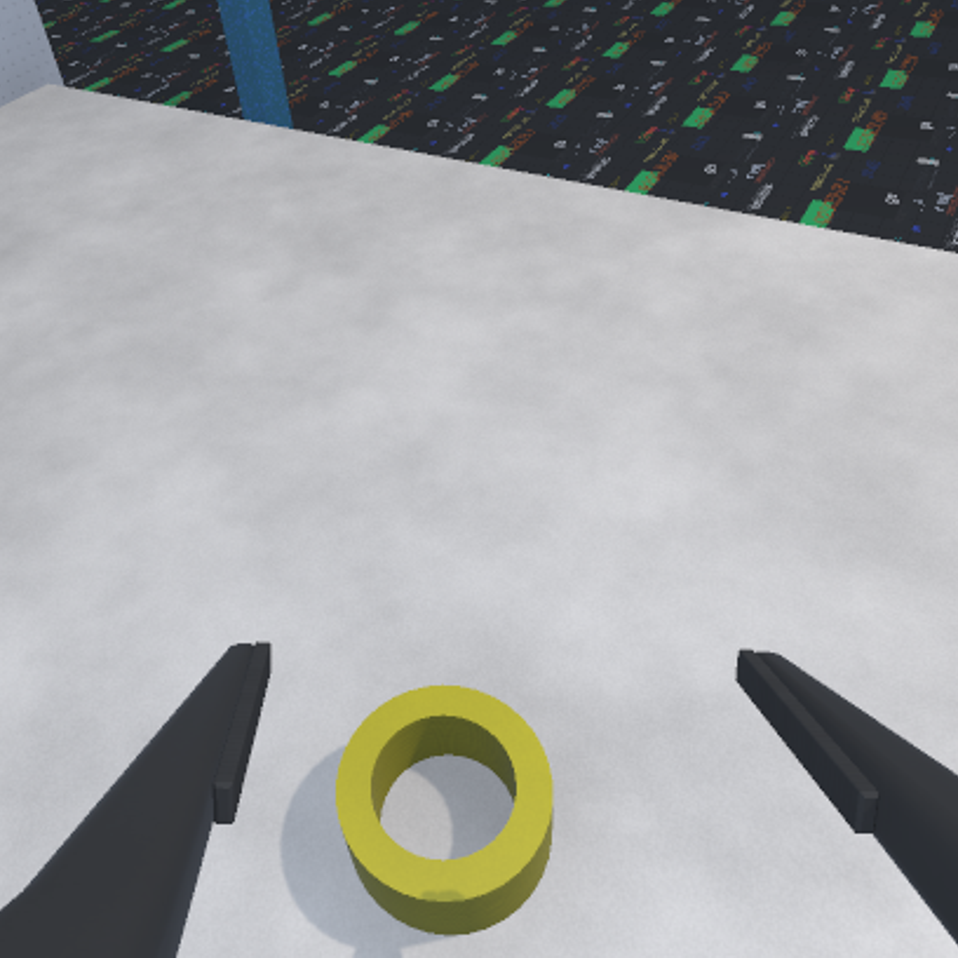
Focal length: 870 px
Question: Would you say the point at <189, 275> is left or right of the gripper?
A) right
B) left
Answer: B)

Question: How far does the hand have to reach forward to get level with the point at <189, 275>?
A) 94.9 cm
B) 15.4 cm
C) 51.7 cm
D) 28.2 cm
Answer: D)

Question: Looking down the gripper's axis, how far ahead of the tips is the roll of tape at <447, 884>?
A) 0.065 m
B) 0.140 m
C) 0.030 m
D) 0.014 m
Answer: C)

